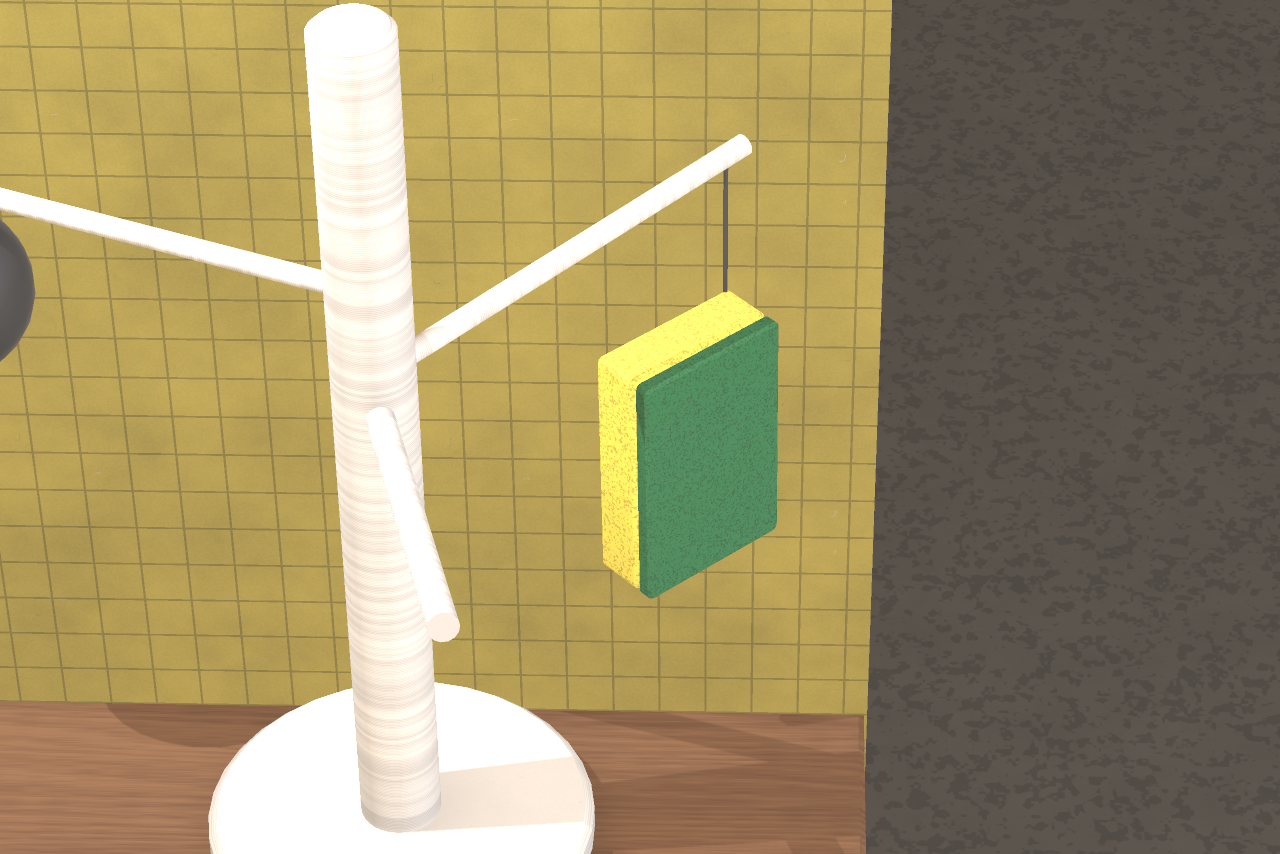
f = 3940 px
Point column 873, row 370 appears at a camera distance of 1.6 meters.
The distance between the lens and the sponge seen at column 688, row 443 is 1.3 meters.
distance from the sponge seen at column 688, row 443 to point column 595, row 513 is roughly 0.4 meters
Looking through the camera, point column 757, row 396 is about 1.3 meters away.
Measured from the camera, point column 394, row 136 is 1.1 meters away.
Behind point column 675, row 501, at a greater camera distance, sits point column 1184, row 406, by 1.6 meters.
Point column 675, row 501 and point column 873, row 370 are 0.3 meters apart.
